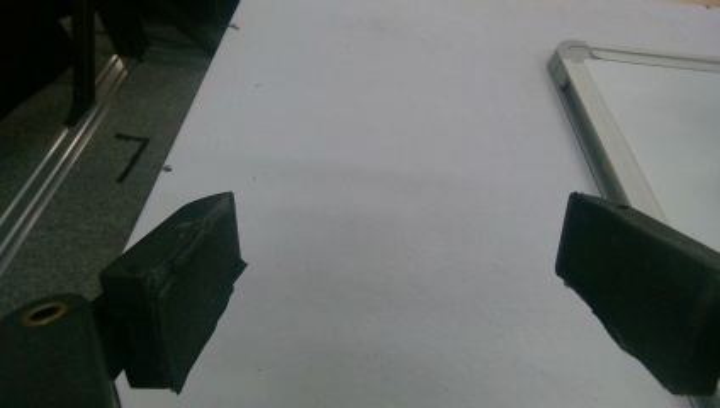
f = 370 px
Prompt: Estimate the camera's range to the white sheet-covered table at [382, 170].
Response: 18.8 centimeters

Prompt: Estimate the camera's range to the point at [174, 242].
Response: 7.0 centimeters

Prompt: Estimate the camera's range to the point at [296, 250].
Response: 15.6 centimeters

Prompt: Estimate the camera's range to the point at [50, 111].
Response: 111.1 centimeters

